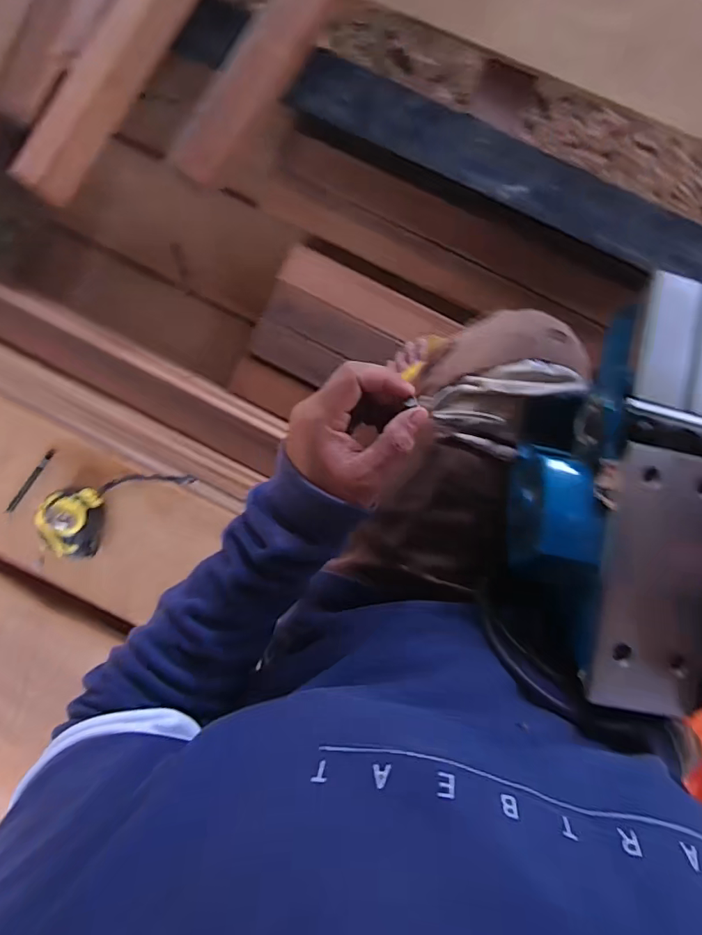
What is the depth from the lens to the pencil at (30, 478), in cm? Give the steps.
Edge pixels: (54, 448), (7, 513)
True size across the view ~ 10.4 cm
Size in the image = sqrt((54 - 7)**2 + (513 - 448)**2) = 80 px
Focal length ~ 490 px
Depth = focal length * true size / size in the image = 490 * 10.4 / 80 = 63.7 cm
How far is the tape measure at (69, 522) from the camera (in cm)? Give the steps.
Edge pixels: (33, 522), (105, 522)
True size across the view ~ 9.0 cm
Size in the image = 105 - 33 = 72 px
Depth = focal length * true size / size in the image = 490 * 9.0 / 72 = 61.2 cm
